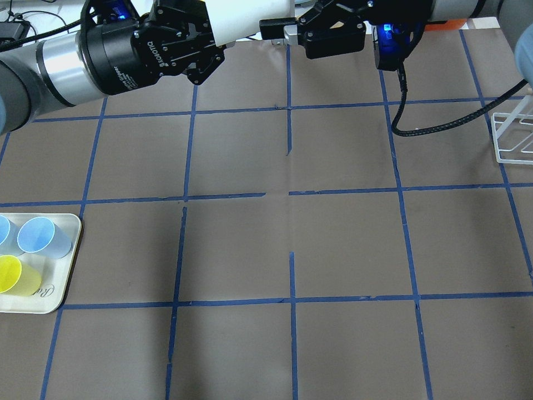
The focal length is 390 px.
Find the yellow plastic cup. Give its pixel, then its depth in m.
(4, 274), 0.807 m
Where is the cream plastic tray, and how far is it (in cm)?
(11, 264), 79.6 cm
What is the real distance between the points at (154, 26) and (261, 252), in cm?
52.3
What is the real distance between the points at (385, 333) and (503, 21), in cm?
57.3
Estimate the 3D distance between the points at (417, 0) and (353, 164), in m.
0.54
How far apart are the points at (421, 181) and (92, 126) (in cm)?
81.9
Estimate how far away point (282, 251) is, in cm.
82.7
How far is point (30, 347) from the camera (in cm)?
77.3
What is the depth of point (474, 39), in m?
1.04
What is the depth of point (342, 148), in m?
0.93
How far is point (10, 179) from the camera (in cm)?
94.3
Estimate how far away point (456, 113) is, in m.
0.95
